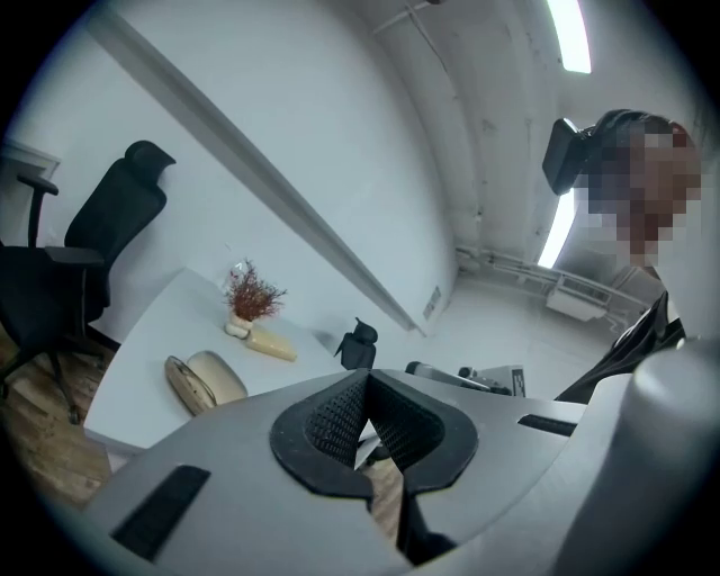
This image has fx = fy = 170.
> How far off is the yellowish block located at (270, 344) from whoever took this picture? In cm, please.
About 60.5 centimetres from the camera.
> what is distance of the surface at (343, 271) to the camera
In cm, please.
I'd estimate 149.3 centimetres.
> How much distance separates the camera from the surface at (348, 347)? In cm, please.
The camera is 126.5 centimetres from the surface at (348, 347).
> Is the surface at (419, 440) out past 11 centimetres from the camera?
no
